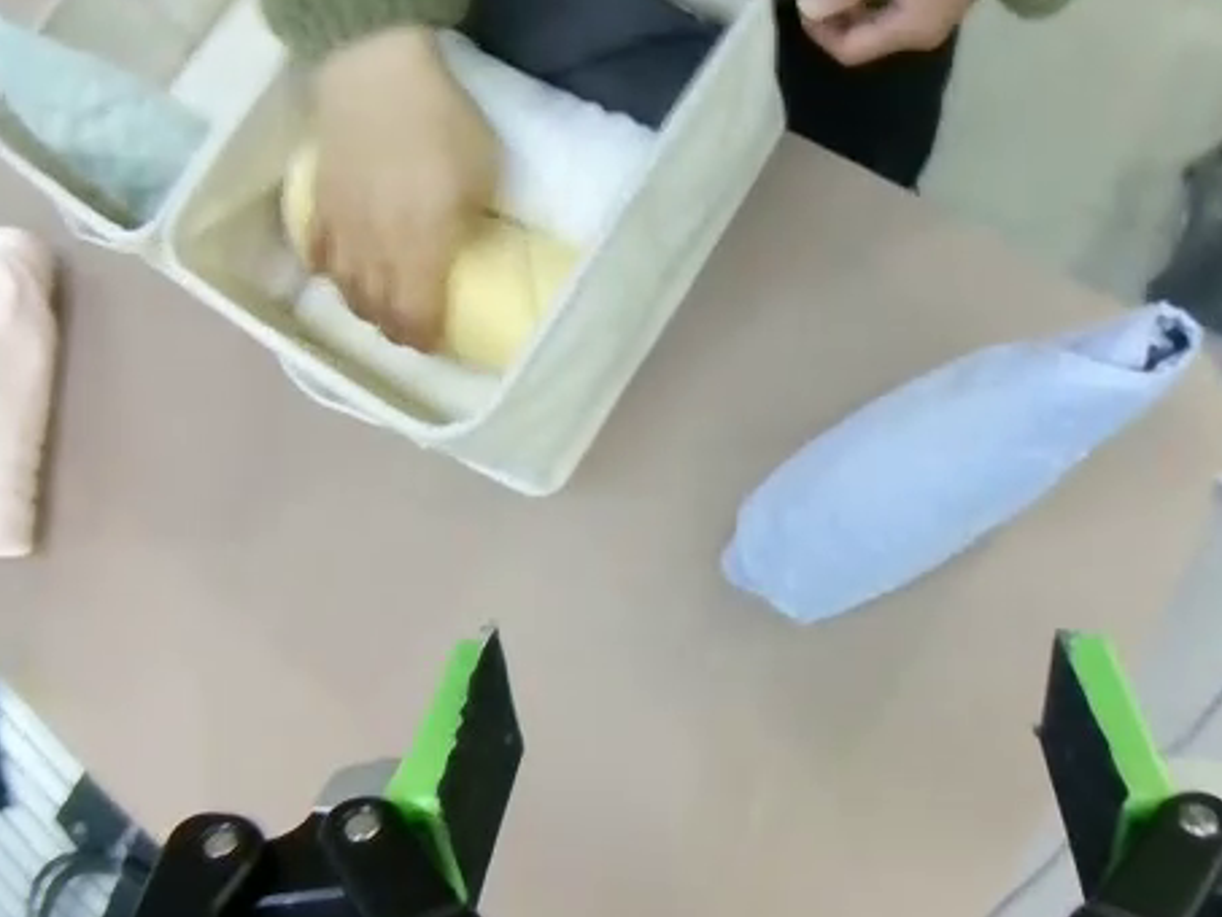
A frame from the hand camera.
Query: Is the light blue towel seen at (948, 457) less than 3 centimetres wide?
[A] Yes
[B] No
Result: [B] No
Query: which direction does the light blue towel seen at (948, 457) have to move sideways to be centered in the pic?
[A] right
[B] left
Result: [B] left
